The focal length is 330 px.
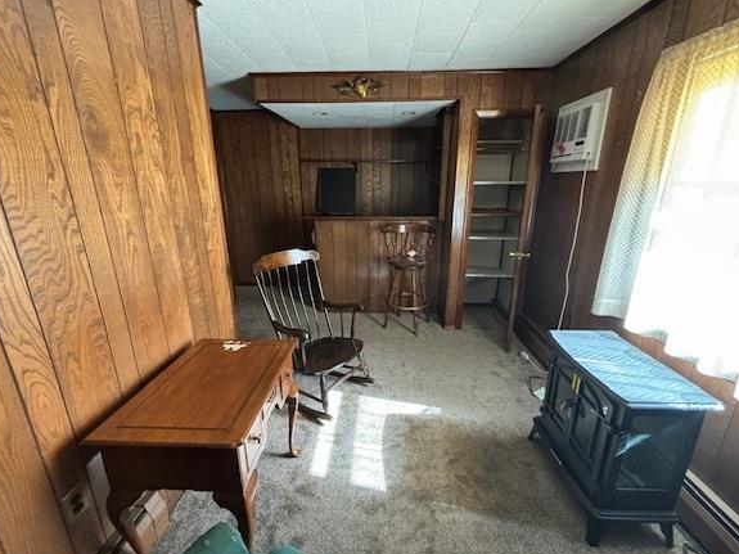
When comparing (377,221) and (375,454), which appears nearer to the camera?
(375,454)

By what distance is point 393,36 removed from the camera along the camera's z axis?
208 centimetres

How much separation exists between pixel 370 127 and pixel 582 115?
264 cm

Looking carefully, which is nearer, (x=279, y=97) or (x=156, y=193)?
(x=156, y=193)

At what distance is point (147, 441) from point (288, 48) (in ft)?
7.91

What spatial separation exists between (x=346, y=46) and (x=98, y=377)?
232cm

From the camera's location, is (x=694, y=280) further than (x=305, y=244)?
No

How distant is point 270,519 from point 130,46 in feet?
6.50

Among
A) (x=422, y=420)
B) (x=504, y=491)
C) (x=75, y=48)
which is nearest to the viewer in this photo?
(x=75, y=48)

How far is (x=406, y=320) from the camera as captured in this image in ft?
11.5

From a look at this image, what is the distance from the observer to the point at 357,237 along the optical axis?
139 inches

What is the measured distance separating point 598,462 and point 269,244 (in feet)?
14.3

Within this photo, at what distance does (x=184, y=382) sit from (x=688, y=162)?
2214 mm

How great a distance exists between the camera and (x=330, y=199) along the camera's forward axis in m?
4.38

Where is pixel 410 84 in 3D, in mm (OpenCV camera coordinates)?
(345, -1601, 2761)

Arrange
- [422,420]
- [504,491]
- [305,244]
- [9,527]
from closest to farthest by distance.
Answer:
[9,527] < [504,491] < [422,420] < [305,244]

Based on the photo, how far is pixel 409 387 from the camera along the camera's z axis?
2.35 meters

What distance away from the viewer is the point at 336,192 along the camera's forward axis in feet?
14.4

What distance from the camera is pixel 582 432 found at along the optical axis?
1421mm

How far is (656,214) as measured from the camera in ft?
4.99

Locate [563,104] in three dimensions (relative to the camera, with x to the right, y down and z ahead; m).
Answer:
(1.49, -1.31, 2.51)

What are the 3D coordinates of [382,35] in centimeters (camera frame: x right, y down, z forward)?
(8, -150, 207)

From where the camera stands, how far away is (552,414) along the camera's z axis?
5.55ft
